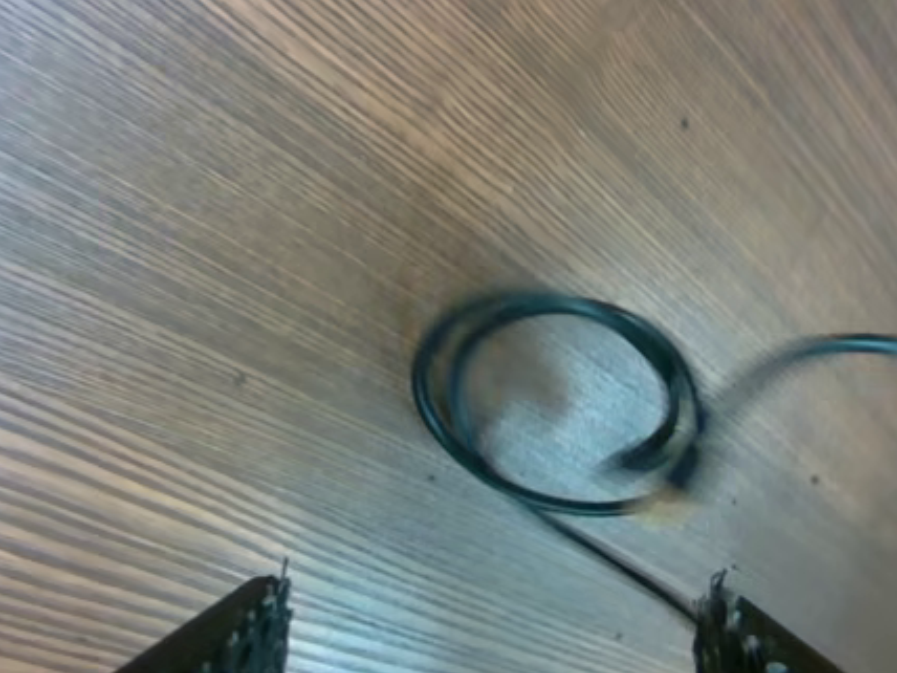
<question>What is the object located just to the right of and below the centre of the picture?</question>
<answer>It is a dark cable wound into a loop.</answer>
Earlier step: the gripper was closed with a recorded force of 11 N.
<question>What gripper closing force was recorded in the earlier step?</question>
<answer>The recorded gripper closing force was 11 N.</answer>
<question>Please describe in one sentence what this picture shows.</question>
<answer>The picture shows a dark, partly coiled cable on a brown wood-grained surface, with the two dark tips of a gripper visible at the bottom edge.</answer>
<question>Would moving the gripper 12 centimeters in its pointing direction leave it still before the coil @ column 552, row 401? Return JSON.</question>
<answer>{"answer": true}</answer>
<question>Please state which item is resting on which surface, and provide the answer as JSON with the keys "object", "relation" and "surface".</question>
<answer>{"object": "dark cable", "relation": "on", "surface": "wood-grained surface"}</answer>
<question>Side of the coil @ column 552, row 401 with respect to the end effector: left or right? Return JSON.</question>
<answer>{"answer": "right"}</answer>
